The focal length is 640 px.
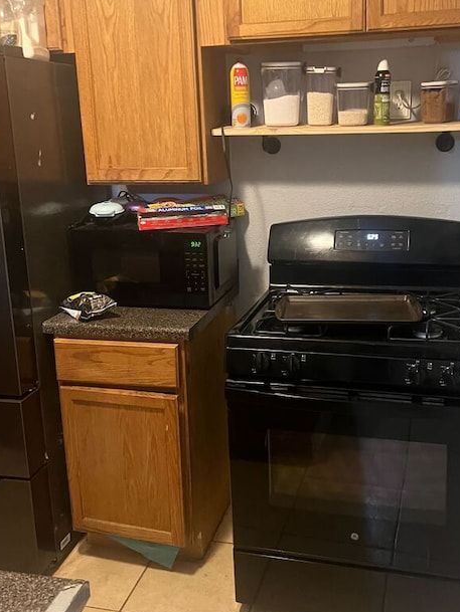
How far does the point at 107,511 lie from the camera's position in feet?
7.17

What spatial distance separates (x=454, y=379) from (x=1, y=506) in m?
1.45

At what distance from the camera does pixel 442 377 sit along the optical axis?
1622 millimetres

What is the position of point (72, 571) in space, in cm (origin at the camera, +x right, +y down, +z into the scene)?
(-52, 88, 224)

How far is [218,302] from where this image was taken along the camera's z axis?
2.19 metres

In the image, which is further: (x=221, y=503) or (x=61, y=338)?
(x=221, y=503)

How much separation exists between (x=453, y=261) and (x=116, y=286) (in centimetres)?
111

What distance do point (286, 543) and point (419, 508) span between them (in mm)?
406

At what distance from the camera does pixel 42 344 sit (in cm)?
209

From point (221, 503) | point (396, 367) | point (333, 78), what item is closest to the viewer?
point (396, 367)

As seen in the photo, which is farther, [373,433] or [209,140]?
[209,140]

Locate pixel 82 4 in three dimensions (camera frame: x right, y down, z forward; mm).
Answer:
(-474, -967, 2039)

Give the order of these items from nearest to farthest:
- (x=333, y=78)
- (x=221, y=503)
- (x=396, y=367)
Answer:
(x=396, y=367) < (x=333, y=78) < (x=221, y=503)

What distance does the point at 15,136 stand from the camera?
6.22 feet

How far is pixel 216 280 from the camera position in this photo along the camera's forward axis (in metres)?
2.14

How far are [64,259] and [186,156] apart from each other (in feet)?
1.76

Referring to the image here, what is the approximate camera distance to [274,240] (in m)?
2.20

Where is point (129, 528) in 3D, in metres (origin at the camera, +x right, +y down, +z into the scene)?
(-0.33, 0.72, 2.18)

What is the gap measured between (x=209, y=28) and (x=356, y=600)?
5.79ft

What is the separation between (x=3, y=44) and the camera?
6.23ft

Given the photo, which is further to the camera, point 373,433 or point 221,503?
point 221,503

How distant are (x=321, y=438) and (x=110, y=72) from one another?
4.35 ft

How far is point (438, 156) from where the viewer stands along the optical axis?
2137mm
